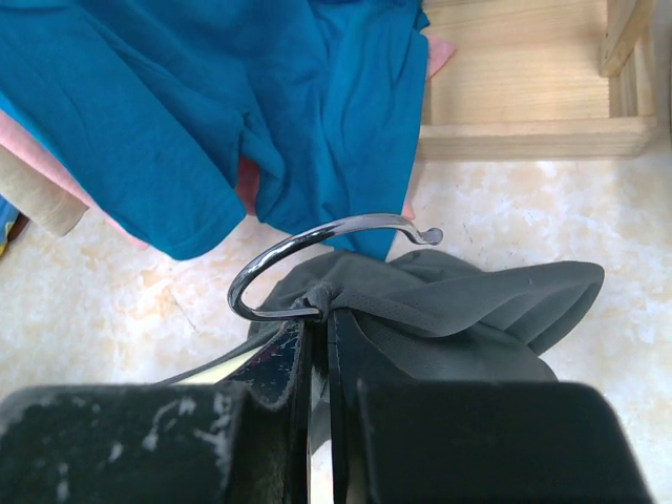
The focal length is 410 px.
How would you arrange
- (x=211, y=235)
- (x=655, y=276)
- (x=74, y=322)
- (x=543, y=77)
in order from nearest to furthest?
1. (x=211, y=235)
2. (x=655, y=276)
3. (x=543, y=77)
4. (x=74, y=322)

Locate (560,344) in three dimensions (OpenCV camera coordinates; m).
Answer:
(0.214, 0.086, 0.390)

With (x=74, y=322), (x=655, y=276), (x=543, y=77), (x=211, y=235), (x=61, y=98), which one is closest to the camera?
(x=61, y=98)

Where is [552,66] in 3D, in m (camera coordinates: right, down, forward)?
(0.249, -0.216, 0.467)

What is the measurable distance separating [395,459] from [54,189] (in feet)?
1.163

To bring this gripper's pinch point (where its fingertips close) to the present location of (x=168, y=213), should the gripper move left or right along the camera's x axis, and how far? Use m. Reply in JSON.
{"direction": "left", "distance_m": 0.110}

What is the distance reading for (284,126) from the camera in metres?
0.464

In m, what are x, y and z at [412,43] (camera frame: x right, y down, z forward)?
(0.095, -0.263, 0.508)

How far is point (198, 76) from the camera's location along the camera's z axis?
338 mm

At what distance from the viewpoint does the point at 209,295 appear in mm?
522

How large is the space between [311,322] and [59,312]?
614 mm

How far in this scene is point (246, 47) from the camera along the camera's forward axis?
428mm

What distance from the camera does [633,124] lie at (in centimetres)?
37.6

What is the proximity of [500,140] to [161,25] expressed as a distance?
325 mm

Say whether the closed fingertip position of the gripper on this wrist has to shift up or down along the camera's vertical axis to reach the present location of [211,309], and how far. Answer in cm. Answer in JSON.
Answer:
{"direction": "down", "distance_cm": 4.7}

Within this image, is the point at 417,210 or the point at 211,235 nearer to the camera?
the point at 211,235

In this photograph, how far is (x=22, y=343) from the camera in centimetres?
59.4

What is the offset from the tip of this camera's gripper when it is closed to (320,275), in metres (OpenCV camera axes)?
(-0.013, 0.002, 0.309)

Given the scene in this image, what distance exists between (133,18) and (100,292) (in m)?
0.419

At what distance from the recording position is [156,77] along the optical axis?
27.8cm

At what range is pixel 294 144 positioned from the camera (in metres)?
0.458

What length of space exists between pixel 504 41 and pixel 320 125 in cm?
25.4

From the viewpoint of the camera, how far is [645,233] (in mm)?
395

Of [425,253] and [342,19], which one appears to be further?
[342,19]

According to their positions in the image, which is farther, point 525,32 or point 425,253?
point 525,32

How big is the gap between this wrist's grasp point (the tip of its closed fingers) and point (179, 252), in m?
0.193

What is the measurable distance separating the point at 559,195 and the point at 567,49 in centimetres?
18.0
